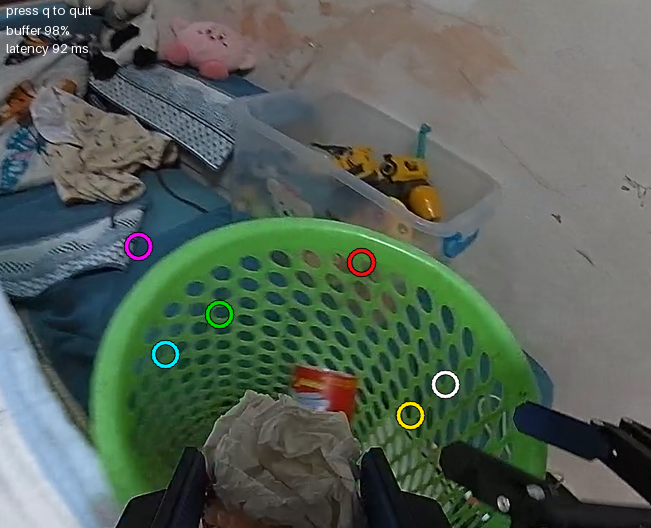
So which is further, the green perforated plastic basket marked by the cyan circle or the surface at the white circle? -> surface at the white circle
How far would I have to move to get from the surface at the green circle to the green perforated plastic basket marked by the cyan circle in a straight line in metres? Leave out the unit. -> 0.060
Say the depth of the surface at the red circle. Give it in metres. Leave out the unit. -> 0.337
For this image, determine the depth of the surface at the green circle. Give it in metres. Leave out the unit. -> 0.327
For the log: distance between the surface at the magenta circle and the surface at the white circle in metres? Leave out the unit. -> 0.609
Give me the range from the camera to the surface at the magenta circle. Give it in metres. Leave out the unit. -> 0.751
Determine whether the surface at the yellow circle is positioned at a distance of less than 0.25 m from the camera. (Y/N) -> N
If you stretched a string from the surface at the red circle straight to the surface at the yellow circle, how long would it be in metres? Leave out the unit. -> 0.145
